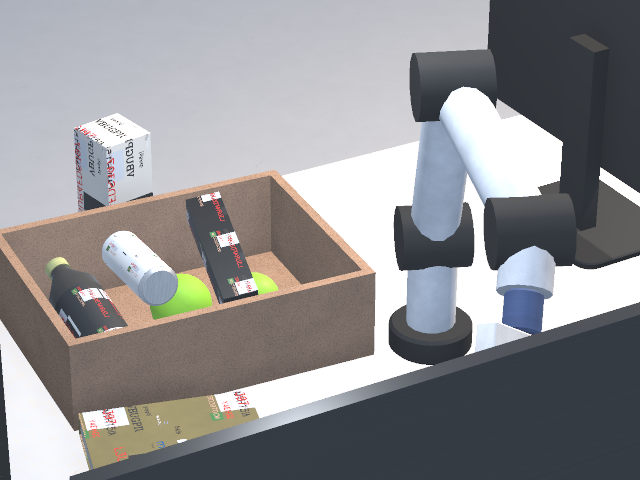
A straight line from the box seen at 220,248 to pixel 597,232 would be 2 feet long.
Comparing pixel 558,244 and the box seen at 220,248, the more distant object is the box seen at 220,248.
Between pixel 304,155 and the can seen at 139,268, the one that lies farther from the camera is pixel 304,155.
